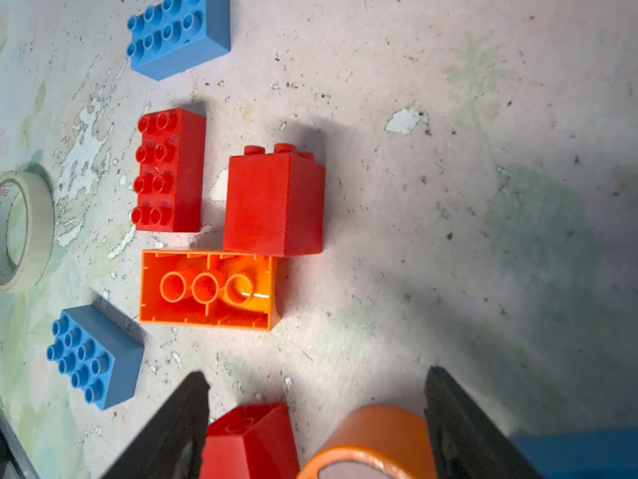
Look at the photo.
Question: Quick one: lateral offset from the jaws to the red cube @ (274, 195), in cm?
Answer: 1.4 cm left.

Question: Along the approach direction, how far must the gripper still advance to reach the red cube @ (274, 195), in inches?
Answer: 2.3 in.

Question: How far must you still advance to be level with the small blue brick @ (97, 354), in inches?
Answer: 3.1 in.

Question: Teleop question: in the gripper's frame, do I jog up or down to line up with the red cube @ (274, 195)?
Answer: Up.

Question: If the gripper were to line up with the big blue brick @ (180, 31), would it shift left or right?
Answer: Left.

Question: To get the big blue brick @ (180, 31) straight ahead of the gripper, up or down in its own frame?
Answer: Up.

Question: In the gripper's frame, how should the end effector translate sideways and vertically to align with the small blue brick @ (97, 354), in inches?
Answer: 5.1 in left, 3.4 in down.

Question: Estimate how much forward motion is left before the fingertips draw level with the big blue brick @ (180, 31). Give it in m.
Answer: 0.145 m.

